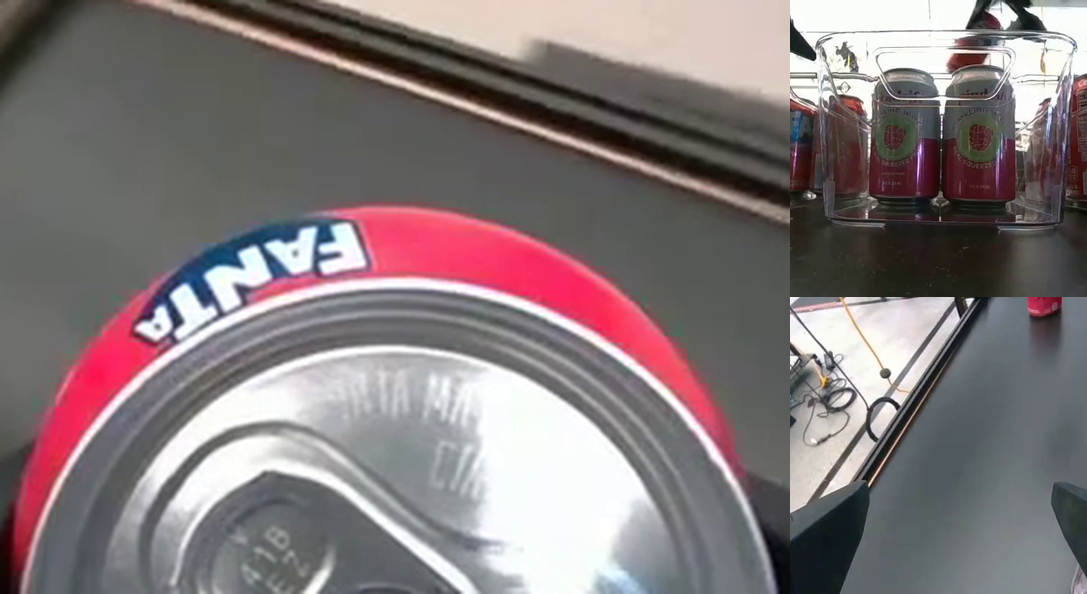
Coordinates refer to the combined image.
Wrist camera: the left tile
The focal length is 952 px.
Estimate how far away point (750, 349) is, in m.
0.388
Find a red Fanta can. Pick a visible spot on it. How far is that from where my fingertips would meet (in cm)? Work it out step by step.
Where the fingertips would meet: at (364, 470), depth ≈ 10.9 cm
Red Fanta can: at (399, 551), depth ≈ 6.9 cm
Ahead = object depth - fingertip depth = 6.9 - 10.9 = -4.0 cm
Right of the fingertips ≈ -0.1 cm
Down from the fingertips ≈ -0.1 cm
Straight-line distance = √(ahead² + right² + down²) = √((-4.0)² + (-0.1)² + (-0.1)²) = 4.0 cm
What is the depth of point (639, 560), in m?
0.067
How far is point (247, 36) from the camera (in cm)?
57.4
